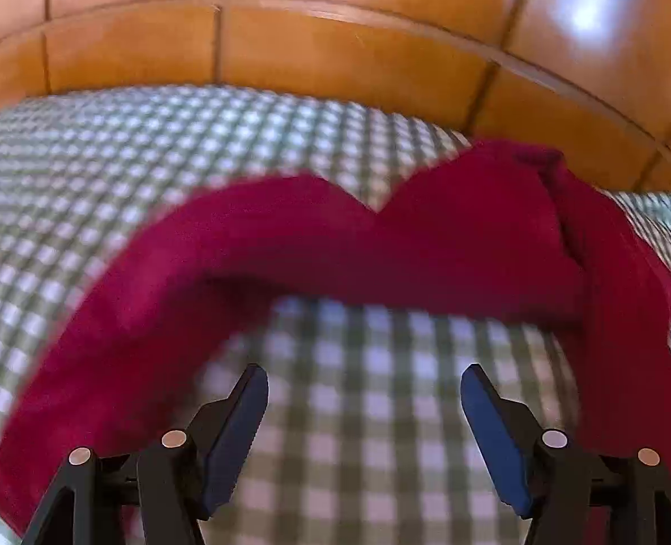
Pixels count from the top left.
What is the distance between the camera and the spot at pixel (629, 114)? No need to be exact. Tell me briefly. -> Looks like 0.42 metres.
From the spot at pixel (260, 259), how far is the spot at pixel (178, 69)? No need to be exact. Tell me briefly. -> Looks like 0.51 metres.
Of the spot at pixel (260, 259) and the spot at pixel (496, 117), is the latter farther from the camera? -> yes
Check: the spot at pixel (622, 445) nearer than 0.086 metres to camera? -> no
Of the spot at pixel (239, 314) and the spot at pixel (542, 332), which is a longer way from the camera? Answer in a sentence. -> The spot at pixel (542, 332) is further away.
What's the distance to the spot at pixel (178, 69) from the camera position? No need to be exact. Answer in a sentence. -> It's about 0.48 metres away.
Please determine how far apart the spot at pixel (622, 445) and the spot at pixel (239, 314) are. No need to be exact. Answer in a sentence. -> That's roughly 0.26 metres.
